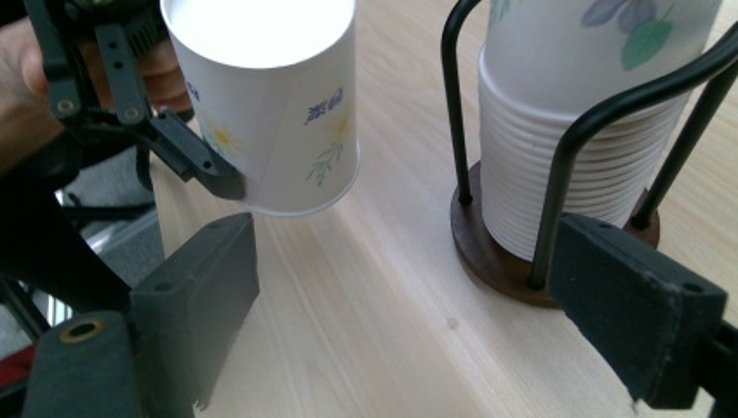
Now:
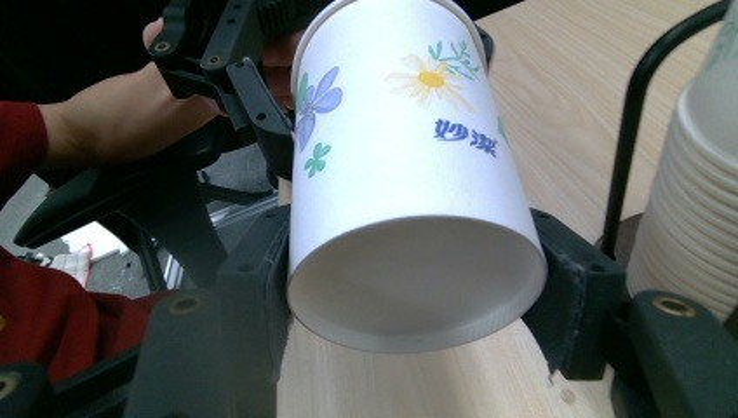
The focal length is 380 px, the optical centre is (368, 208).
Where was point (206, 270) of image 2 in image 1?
[95, 301]
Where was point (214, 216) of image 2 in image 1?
[95, 241]
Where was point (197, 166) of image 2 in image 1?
[51, 188]
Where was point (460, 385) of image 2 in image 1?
[365, 341]
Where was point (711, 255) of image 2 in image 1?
[523, 181]
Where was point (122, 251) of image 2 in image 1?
out of view
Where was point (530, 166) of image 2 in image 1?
[396, 130]
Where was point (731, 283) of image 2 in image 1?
[540, 200]
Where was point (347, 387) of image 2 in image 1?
[263, 374]
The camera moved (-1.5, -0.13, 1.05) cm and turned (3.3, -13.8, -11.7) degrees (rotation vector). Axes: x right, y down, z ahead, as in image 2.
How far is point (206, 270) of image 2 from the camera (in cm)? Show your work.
Match in image 1: (95, 301)
Lens distortion: small
Corrected for the turn = (95, 301) rotated by (-3.3, 13.8, 11.7) degrees = (200, 269)
Shift in x = 200 - 206 = -6 px, too small to triangulate
Depth: about 53.2 cm
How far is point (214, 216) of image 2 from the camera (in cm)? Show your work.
Match in image 1: (95, 241)
Lens distortion: small
Corrected for the turn = (95, 241) rotated by (-3.3, 13.8, 11.7) degrees = (211, 217)
Shift in x = 211 - 214 = -3 px, too small to triangulate
Depth: about 145.2 cm
